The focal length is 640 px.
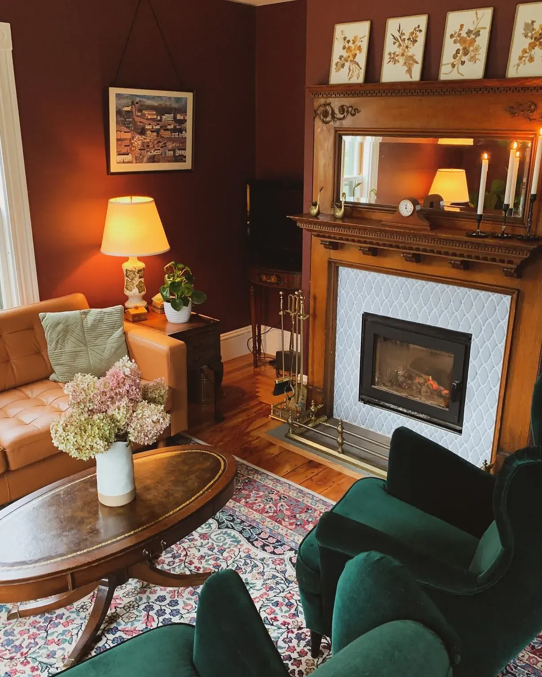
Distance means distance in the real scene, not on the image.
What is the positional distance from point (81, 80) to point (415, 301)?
2.36m

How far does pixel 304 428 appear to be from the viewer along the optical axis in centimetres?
396

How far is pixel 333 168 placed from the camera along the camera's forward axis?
148 inches

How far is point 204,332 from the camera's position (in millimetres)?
3991

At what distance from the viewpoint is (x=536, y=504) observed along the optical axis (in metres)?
1.65

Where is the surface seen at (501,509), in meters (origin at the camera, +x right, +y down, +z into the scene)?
(0.61, 0.46, 1.70)

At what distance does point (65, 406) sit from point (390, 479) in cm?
174

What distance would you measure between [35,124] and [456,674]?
3.44 m

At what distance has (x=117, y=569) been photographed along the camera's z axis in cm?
214

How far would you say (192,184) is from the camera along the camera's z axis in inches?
185

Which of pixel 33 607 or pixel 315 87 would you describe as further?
pixel 315 87

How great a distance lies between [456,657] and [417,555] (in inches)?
29.7

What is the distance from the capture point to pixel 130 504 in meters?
2.37

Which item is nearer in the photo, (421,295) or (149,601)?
(149,601)

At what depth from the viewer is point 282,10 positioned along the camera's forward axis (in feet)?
15.1

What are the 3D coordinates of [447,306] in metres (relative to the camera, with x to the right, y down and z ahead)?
(0.94, -0.17, 3.42)

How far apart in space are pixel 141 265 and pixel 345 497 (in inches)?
89.9

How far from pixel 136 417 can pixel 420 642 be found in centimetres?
143

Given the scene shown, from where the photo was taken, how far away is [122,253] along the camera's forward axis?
3883 millimetres

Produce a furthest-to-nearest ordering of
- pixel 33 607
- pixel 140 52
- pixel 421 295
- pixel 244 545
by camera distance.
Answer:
pixel 140 52 → pixel 421 295 → pixel 244 545 → pixel 33 607

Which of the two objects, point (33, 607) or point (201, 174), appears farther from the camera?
point (201, 174)

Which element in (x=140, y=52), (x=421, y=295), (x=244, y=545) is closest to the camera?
(x=244, y=545)

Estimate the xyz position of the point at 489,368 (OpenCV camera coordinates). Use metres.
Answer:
(1.13, 0.15, 3.32)
